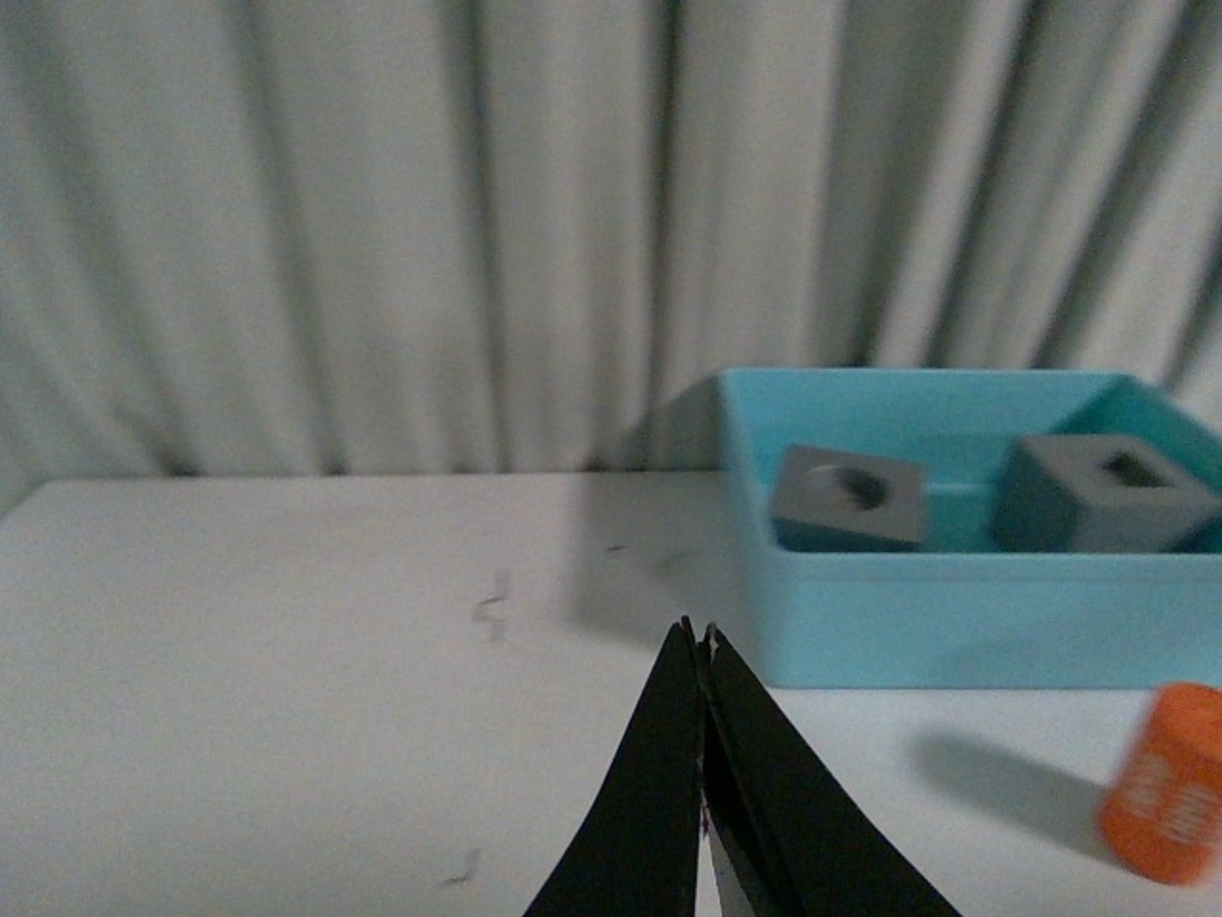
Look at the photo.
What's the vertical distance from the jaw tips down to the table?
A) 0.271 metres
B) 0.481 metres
A
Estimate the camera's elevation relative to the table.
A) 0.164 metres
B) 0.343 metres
B
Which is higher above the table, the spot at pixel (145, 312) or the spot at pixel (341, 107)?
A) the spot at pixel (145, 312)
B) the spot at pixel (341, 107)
B
